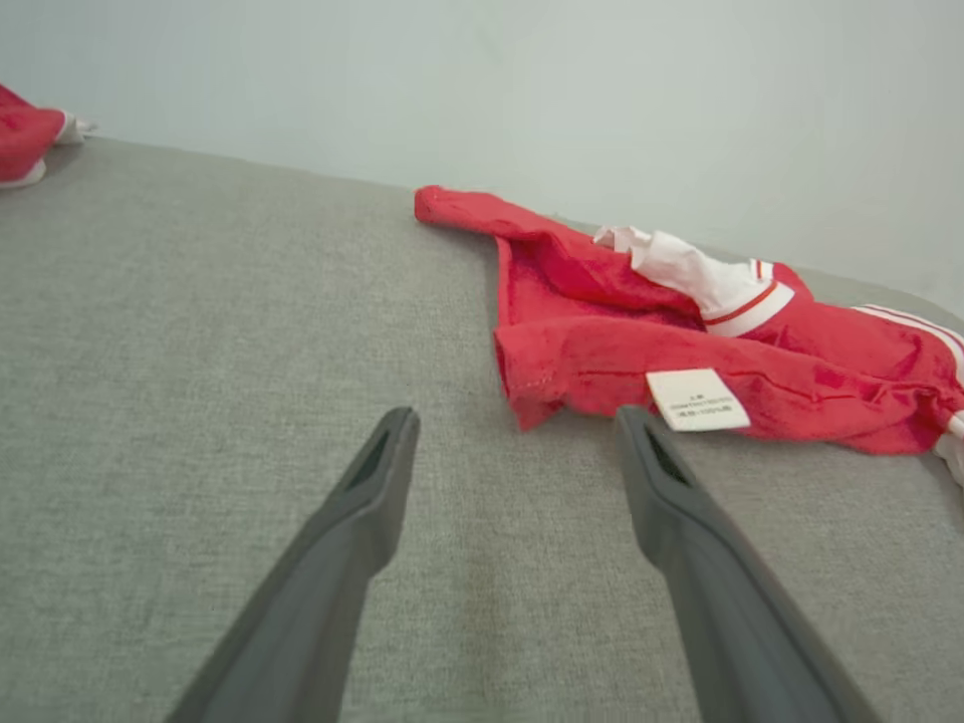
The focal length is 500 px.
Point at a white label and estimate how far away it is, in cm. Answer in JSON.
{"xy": [697, 403], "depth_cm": 16.5}
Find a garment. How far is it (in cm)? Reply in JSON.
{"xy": [826, 368], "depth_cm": 23.6}
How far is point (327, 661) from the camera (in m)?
0.064
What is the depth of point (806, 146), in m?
0.702
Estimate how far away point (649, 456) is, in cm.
8.3
